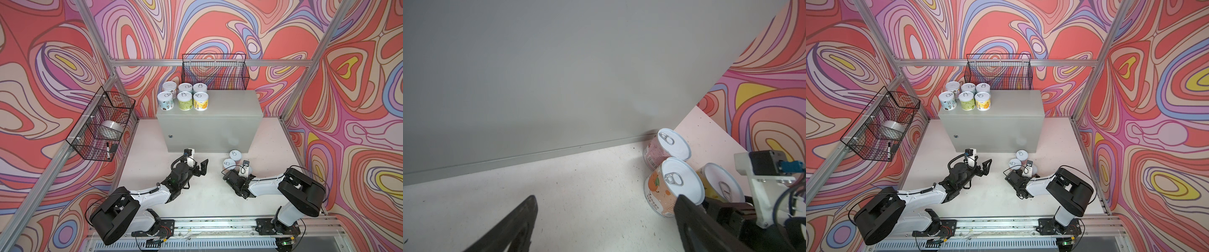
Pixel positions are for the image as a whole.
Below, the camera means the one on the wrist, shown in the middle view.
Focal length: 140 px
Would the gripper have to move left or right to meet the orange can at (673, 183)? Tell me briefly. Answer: Should be right.
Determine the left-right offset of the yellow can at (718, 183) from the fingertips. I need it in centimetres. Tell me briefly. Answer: It comes to 21.3 cm right.
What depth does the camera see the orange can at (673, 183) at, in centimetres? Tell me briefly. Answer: 21.9 cm from the camera.
